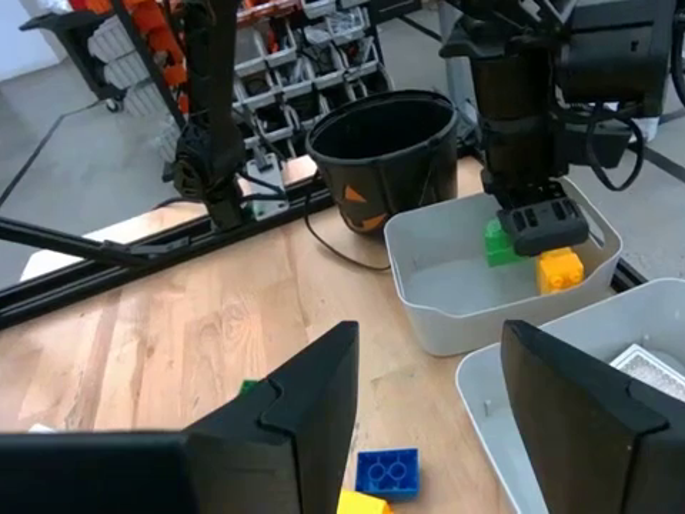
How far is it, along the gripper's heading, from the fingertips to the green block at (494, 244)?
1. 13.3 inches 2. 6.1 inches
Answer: 1
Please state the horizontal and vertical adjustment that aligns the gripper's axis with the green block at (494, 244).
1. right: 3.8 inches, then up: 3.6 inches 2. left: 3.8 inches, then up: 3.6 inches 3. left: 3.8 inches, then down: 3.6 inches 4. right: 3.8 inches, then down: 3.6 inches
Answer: 4
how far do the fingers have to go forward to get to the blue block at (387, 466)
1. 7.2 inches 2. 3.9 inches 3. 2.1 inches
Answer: 1
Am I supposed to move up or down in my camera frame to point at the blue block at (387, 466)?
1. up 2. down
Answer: 2
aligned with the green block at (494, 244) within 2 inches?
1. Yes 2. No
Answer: 2
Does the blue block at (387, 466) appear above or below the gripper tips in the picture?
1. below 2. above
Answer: 1
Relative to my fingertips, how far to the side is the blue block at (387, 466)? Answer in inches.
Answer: left: 0.3 inches
